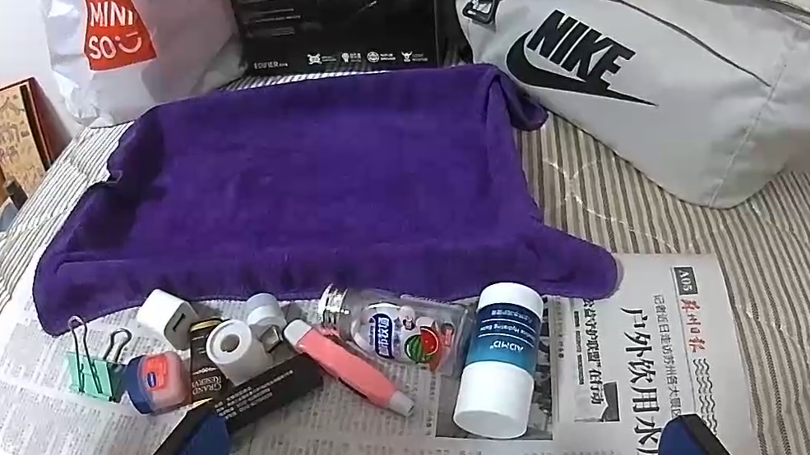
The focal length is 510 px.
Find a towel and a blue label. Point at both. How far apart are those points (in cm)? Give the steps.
Towel: at (391, 181), depth ≈ 36.4 cm
Blue label: at (505, 336), depth ≈ 24.3 cm
Difference in the image plane ≈ 11.9 cm
Depth difference = 36.4 − 24.3 = 12.1 cm
Straight-line distance = √(difference in the image plane² + depth difference²) = √(11.9² + 12.1²) = 17.0 cm
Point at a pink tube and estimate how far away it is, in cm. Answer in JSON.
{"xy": [344, 365], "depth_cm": 26.2}
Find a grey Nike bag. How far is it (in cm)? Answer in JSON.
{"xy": [664, 25], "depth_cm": 28.8}
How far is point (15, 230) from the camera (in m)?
0.374
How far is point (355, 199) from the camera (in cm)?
35.4
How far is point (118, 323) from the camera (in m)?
0.299
